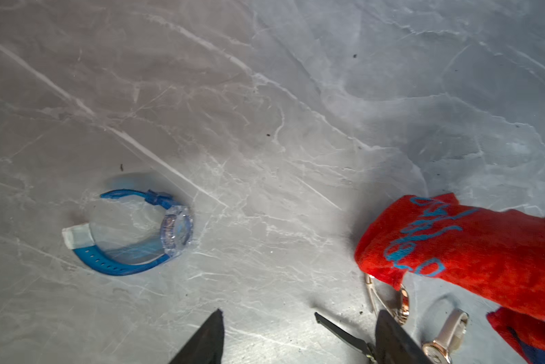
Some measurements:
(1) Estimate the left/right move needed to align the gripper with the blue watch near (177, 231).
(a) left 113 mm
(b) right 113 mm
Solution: (a) left 113 mm
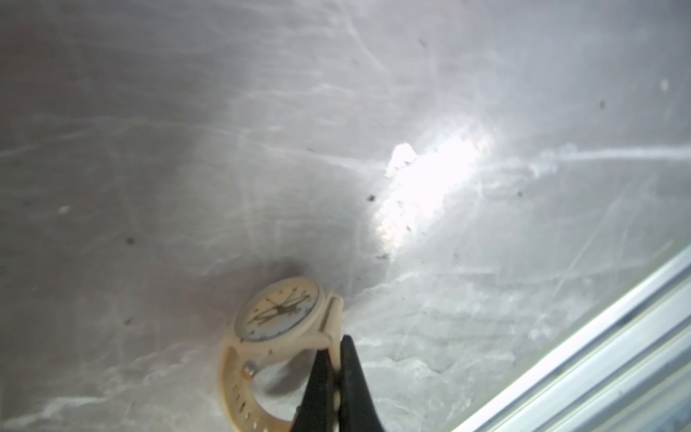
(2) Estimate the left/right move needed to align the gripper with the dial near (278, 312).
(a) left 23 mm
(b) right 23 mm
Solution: (a) left 23 mm
